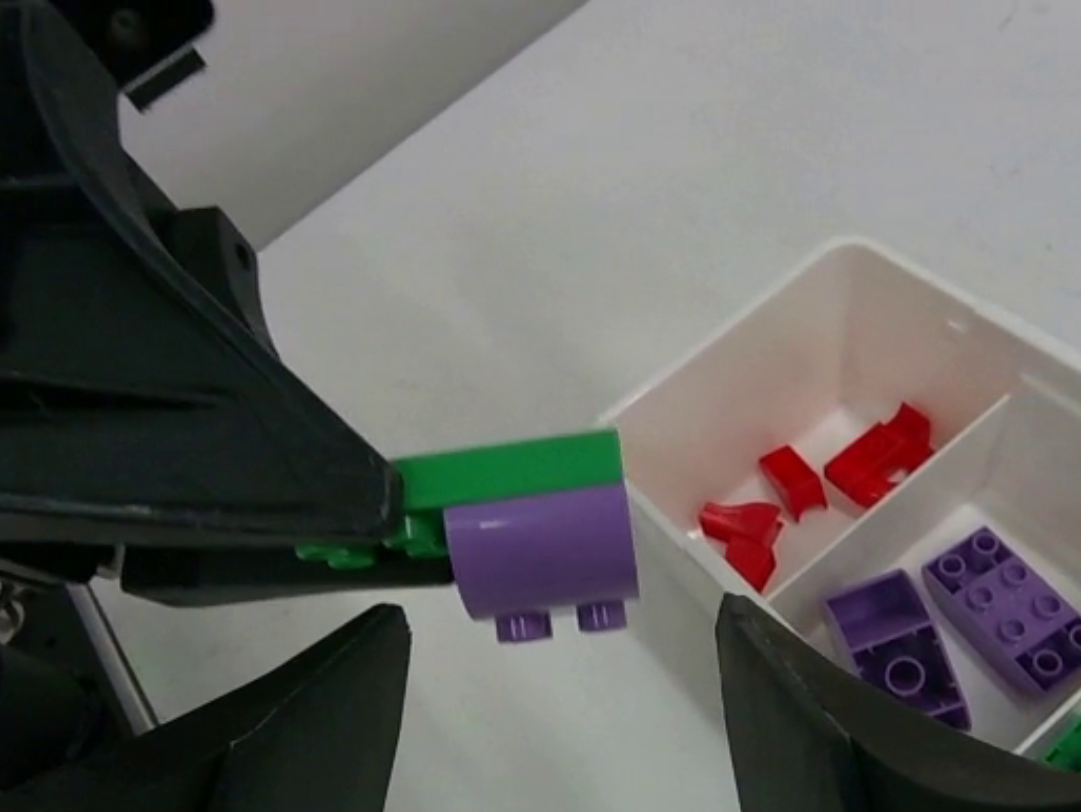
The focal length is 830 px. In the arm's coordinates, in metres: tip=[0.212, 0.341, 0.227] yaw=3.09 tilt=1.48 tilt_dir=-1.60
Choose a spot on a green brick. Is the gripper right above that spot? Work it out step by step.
Green brick: pixel (444, 482)
Where the gripper would land: (562, 618)
Offset right in the picture ≈ -0.014 m
Offset up in the picture ≈ 0.017 m
Picture right, in the arm's axes = (cos(yaw), sin(yaw)) = (cos(3.09), sin(3.09)) = (-0.999, 0.052)
Picture up, in the arm's axes = (-sin(yaw), cos(yaw)) = (-0.052, -0.999)
Move = offset right × picture right + offset up × picture up = -0.014 × (-0.999, 0.052) + 0.017 × (-0.052, -0.999) = (0.013, -0.018) m
Goal = tip + move = (0.212, 0.341) + (0.013, -0.018) = (0.225, 0.323) m
Distance to move = √(0.013² + (-0.018)²) = 0.022 m
Lined up (within 0.02 m)? 0.022 ≥ 0.02, so no
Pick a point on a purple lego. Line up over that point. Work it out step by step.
Purple lego: pixel (1000, 604)
Where the gripper would land: (562, 618)
Offset right in the picture ≈ 0.116 m
Offset up in the picture ≈ 0.074 m
Picture right, in the arm's axes = (cos(yaw), sin(yaw)) = (cos(3.09), sin(3.09)) = (-0.999, 0.052)
Picture up, in the arm's axes = (-sin(yaw), cos(yaw)) = (-0.052, -0.999)
Move = offset right × picture right + offset up × picture up = 0.116 × (-0.999, 0.052) + 0.074 × (-0.052, -0.999) = (-0.120, -0.068) m
Goal = tip + move = (0.212, 0.341) + (-0.120, -0.068) = (0.092, 0.273) m
Distance to move = √((-0.120)² + (-0.068)²) = 0.138 m
Lined up already (within 0.02 m)? 0.138 ≥ 0.02, so no
